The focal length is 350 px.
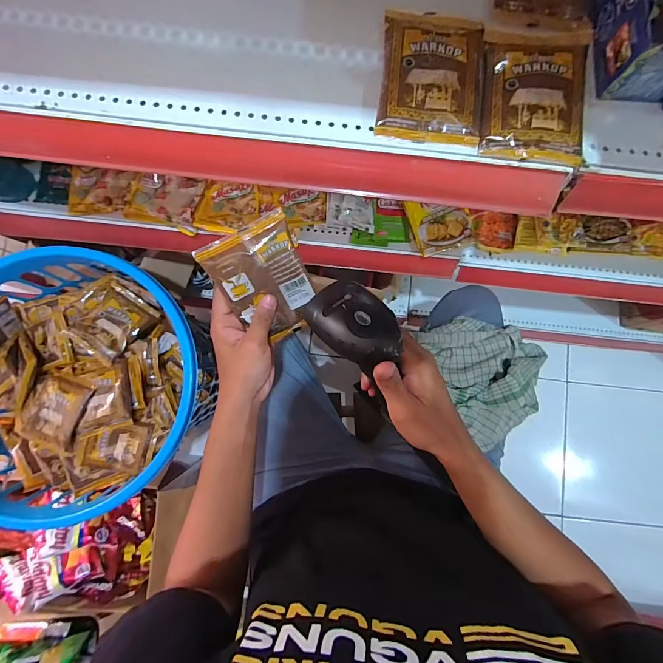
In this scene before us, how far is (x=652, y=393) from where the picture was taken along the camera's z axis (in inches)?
41.84

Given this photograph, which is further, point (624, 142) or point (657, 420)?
point (657, 420)

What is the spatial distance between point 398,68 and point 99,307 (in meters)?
0.598

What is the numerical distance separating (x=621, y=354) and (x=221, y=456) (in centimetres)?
130.9

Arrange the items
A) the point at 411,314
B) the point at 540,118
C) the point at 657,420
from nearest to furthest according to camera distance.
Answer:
the point at 540,118
the point at 411,314
the point at 657,420

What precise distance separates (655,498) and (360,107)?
1.447 meters

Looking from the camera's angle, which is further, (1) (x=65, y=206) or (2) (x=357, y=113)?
(1) (x=65, y=206)

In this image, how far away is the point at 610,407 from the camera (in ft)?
3.785

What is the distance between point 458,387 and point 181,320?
44.2 centimetres

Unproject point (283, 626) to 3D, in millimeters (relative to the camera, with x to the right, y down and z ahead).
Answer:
(-33, 202, 237)

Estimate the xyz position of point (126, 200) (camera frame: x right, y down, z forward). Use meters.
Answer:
(-0.341, -0.219, 0.575)

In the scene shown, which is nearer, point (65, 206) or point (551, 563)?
point (551, 563)

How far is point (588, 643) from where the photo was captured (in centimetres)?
25.2

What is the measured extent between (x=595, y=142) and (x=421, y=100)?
0.170 metres

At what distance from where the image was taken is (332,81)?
1.072 feet

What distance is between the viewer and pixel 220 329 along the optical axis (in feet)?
1.174

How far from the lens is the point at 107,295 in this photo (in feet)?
2.061

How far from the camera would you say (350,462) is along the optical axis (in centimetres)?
52.0

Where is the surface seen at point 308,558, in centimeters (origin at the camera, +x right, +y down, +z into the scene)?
(-2.3, 21.9, 33.3)

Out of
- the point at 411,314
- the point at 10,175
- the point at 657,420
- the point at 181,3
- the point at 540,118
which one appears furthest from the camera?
the point at 657,420

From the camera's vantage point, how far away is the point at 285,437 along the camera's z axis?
1.701ft

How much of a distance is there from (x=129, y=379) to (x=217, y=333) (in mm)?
365

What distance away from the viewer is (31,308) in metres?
0.636
